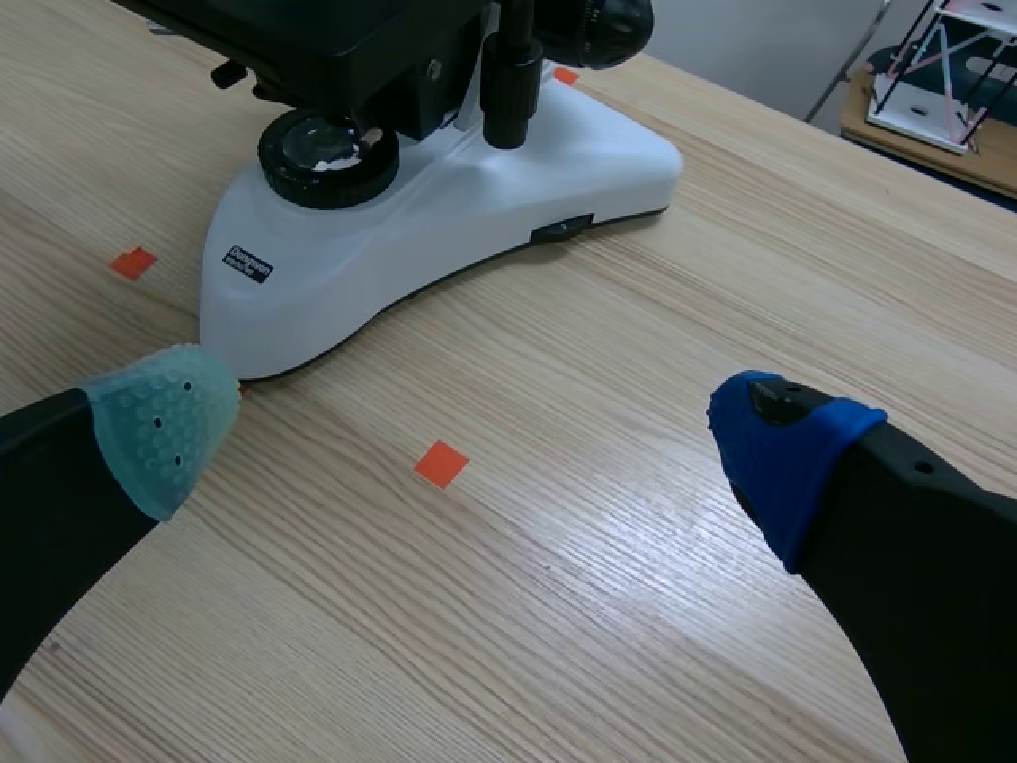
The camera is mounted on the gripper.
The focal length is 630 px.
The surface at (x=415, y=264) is 3.6 centimeters above the tabletop.
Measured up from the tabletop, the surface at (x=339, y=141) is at 8.9 centimeters.
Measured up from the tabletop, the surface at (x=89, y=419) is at 20.8 centimeters.
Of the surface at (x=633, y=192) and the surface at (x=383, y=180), the surface at (x=383, y=180) is higher.
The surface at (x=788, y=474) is 20.5 centimeters above the tabletop.
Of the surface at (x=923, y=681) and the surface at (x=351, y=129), the surface at (x=923, y=681) is higher.
